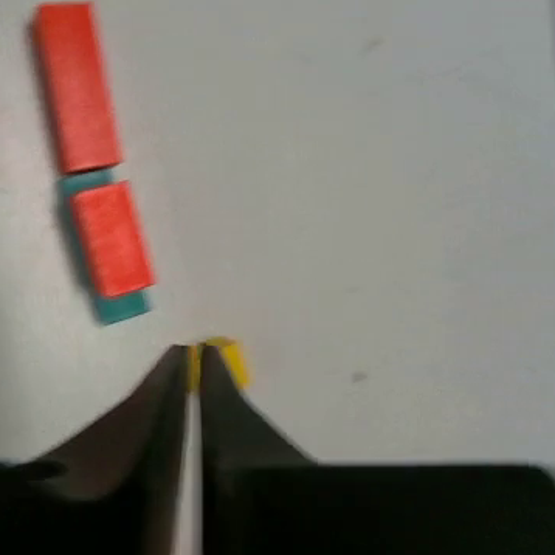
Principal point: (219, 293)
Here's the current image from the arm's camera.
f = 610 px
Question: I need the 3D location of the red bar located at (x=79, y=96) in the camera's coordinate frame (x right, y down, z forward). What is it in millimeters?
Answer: (-65, -91, 280)

